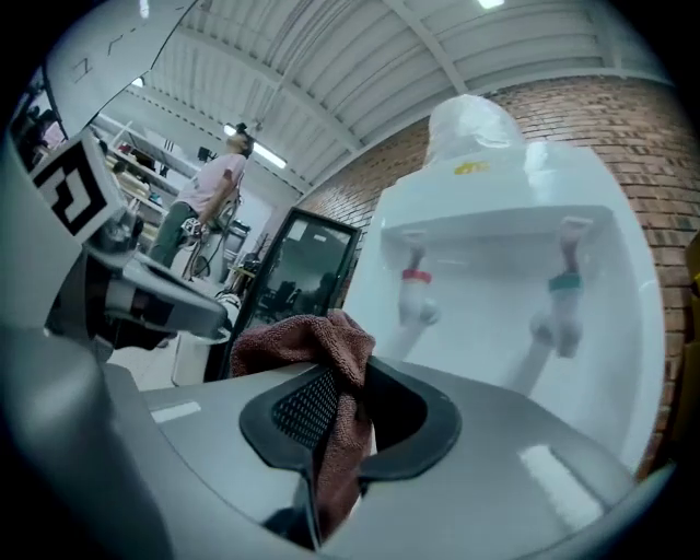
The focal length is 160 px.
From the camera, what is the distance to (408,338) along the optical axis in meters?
0.159

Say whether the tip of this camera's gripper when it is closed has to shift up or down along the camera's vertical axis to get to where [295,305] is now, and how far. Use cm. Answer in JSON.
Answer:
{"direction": "down", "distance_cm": 7.6}

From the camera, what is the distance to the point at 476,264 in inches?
5.55

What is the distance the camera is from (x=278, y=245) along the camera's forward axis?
729mm

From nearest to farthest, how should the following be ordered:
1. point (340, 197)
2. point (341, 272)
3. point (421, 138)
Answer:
point (341, 272) < point (421, 138) < point (340, 197)

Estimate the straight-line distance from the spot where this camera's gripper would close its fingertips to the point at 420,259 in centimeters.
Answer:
9.4

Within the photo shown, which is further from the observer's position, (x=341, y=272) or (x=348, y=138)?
(x=348, y=138)

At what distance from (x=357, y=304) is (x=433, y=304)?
0.084 metres

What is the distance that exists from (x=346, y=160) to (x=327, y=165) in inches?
25.51

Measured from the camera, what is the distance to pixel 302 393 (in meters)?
0.063

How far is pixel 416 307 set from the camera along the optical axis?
12.1cm

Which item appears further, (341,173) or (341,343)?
(341,173)

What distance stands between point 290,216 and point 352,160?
167.6 centimetres

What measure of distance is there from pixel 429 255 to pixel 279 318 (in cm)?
66.0

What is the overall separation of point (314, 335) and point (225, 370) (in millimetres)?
812

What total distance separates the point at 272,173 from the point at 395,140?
9.412 feet

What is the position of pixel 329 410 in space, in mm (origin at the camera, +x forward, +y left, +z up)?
(84, 15, -83)

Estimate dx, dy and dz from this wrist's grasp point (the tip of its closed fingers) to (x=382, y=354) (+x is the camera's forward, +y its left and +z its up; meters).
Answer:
(0.062, -0.038, -0.034)

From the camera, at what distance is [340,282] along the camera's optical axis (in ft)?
2.268

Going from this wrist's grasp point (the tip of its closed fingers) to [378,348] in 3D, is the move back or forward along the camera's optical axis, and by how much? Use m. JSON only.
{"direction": "forward", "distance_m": 0.068}

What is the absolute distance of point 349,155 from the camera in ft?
7.130

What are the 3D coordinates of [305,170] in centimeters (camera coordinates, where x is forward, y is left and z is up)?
(280.0, 92.2, 203.7)

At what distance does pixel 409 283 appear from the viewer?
0.414 feet

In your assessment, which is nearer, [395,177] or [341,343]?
[341,343]

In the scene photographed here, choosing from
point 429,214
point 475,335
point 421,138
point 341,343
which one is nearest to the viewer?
point 341,343

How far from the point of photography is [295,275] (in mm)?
714

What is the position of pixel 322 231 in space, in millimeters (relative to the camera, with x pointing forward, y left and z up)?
(780, 153, 216)
